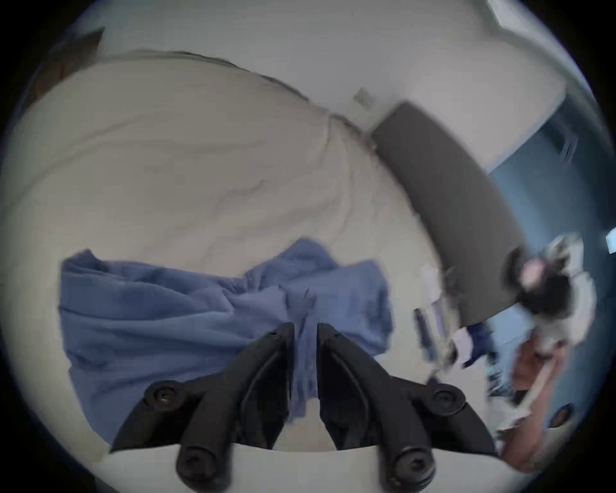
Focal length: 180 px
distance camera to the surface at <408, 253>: 0.532m
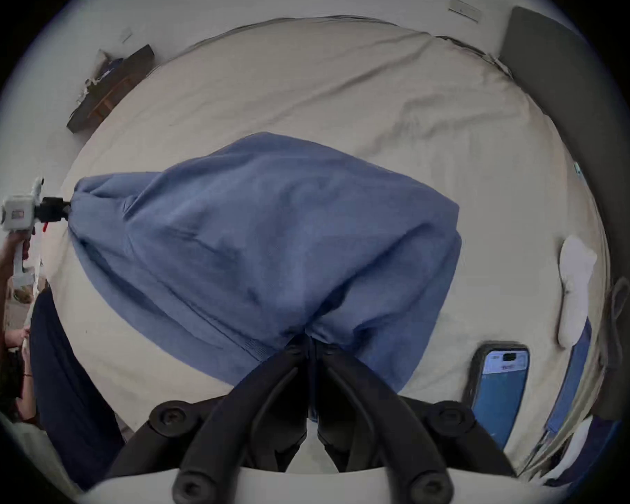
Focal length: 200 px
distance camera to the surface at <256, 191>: 0.132m
